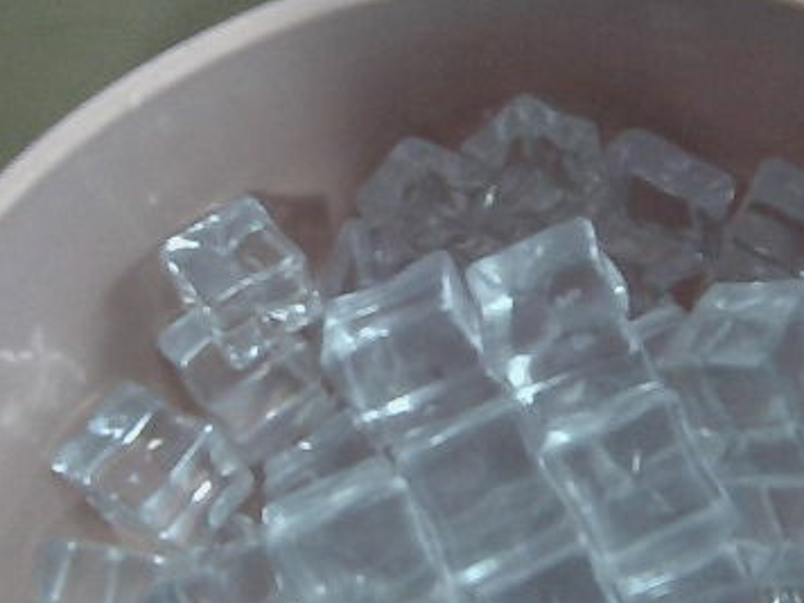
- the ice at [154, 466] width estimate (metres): 0.03
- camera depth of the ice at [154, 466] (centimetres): 18
